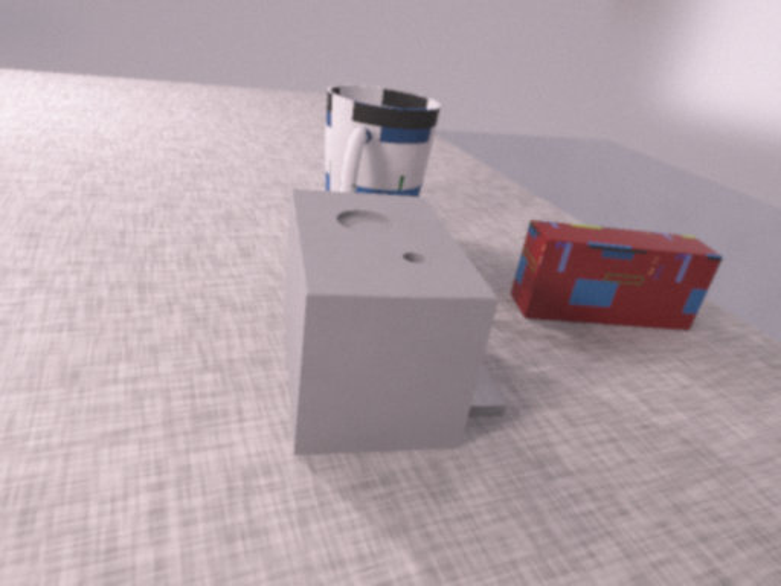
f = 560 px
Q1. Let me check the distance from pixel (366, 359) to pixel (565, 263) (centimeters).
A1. around 17.7cm

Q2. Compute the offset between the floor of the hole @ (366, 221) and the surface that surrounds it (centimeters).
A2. around 0.3cm

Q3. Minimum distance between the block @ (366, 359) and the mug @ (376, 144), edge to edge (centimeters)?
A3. around 6.2cm

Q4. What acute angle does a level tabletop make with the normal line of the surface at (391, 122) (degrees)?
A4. around 2°

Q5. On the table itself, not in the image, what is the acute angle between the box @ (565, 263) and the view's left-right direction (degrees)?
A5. around 5°

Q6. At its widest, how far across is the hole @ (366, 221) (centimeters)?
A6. around 2.8cm

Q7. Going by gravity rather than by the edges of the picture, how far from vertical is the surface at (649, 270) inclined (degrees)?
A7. around 0°

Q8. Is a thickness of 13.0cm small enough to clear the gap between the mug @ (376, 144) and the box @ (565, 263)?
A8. no

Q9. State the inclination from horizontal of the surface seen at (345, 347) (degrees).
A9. around 90°

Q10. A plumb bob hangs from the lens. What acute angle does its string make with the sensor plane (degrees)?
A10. around 28°

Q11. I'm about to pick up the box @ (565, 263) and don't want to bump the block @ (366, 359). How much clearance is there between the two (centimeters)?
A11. around 7.8cm

